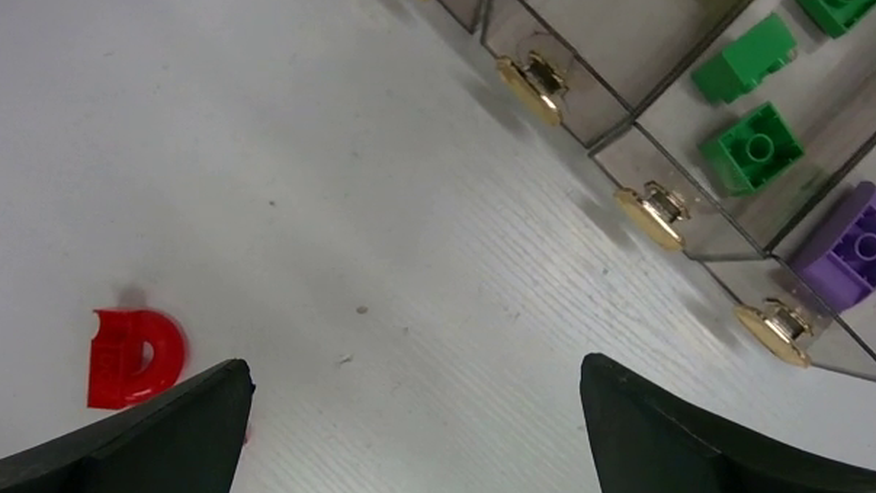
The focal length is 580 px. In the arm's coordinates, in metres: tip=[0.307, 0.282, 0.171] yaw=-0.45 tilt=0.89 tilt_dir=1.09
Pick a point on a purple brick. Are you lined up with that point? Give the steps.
Purple brick: at (846, 256)
Where the gripper would land if lowered straight down: (416, 339)
Gap right in the image: about 0.212 m
Gap up in the image: about 0.038 m
Image right, in the arm's axes = (cos(yaw), sin(yaw)) = (cos(-0.45), sin(-0.45)) = (0.900, -0.435)
Image up, in the arm's axes = (-sin(yaw), cos(yaw)) = (0.435, 0.900)
Move = gap right * image right + gap up * image up = 0.212 * (0.900, -0.435) + 0.038 * (0.435, 0.900) = (0.207, -0.058) m
Target = tip + move = (0.307, 0.282) + (0.207, -0.058) = (0.514, 0.224) m
Distance to move = sqrt(0.207^2 + (-0.058)^2) = 0.215 m
Lined up (within 0.02 m)? 0.215 >= 0.02, so no
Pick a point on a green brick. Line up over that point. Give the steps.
Green brick: at (759, 147)
Where the gripper would land if lowered straight down: (416, 339)
Gap right in the image: about 0.168 m
Gap up in the image: about 0.092 m
Image right, in the arm's axes = (cos(yaw), sin(yaw)) = (cos(-0.45), sin(-0.45)) = (0.900, -0.435)
Image up, in the arm's axes = (-sin(yaw), cos(yaw)) = (0.435, 0.900)
Move = gap right * image right + gap up * image up = 0.168 * (0.900, -0.435) + 0.092 * (0.435, 0.900) = (0.191, 0.010) m
Target = tip + move = (0.307, 0.282) + (0.191, 0.010) = (0.498, 0.292) m
Distance to move = sqrt(0.191^2 + 0.010^2) = 0.191 m
Lined up before the move (within 0.02 m)? 0.191 >= 0.02, so no
